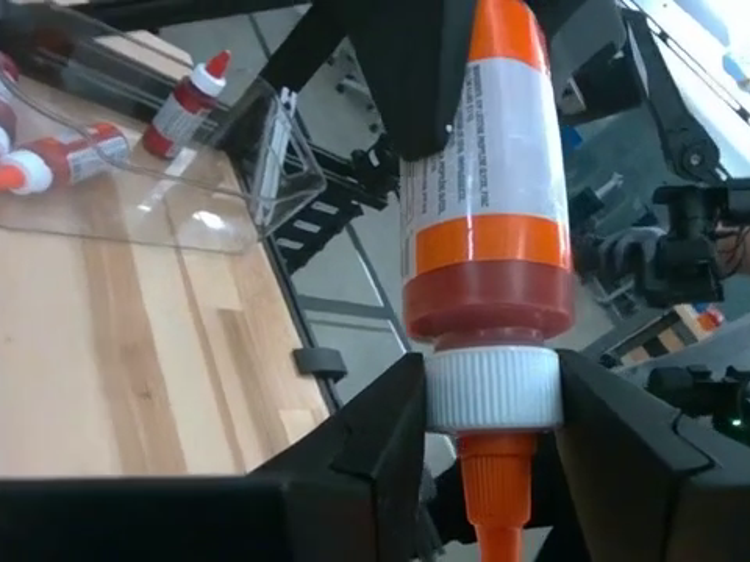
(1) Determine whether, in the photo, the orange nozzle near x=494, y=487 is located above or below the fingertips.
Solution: below
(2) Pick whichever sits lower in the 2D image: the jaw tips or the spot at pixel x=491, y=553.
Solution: the spot at pixel x=491, y=553
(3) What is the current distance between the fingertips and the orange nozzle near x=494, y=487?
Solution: about 0.025 m
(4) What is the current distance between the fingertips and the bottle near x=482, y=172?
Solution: about 0.043 m
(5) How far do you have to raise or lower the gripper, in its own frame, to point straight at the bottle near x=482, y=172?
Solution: 0.042 m up
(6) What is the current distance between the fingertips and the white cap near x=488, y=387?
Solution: about 0.019 m
